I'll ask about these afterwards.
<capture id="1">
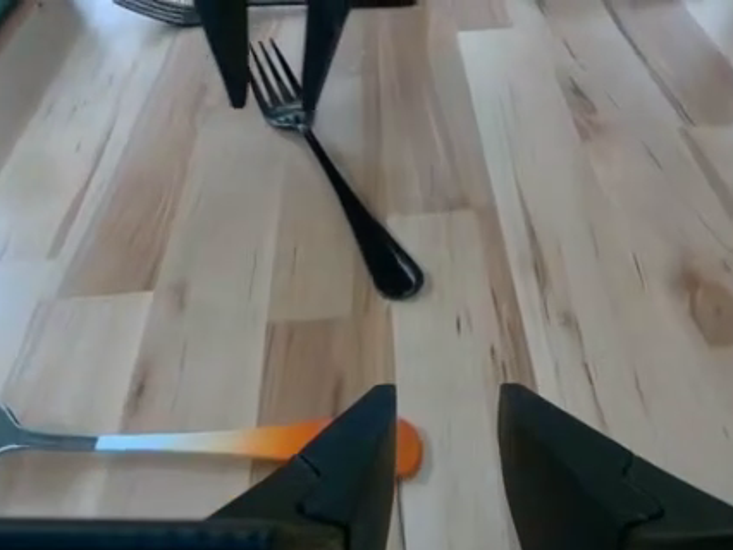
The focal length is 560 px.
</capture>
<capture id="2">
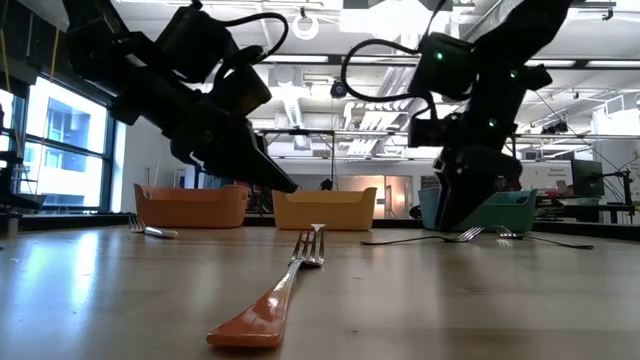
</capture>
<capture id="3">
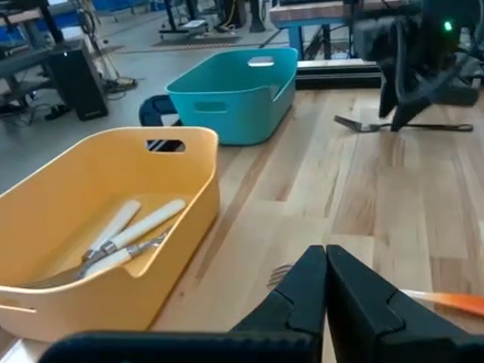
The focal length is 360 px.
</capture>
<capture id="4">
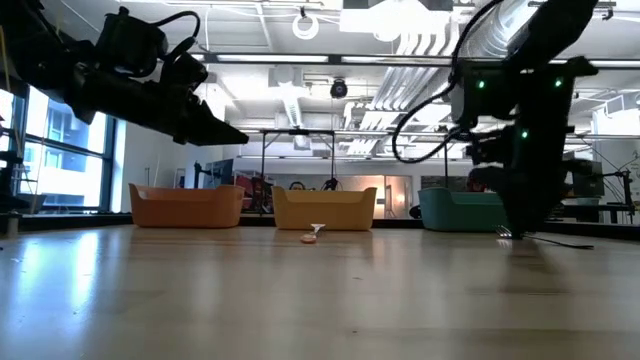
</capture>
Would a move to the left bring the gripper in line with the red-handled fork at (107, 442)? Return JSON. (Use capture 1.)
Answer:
{"result": true}
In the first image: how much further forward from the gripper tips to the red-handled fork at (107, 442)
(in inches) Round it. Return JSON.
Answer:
{"result_in": 2}
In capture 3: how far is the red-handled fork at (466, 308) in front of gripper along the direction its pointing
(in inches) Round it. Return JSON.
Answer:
{"result_in": 4}
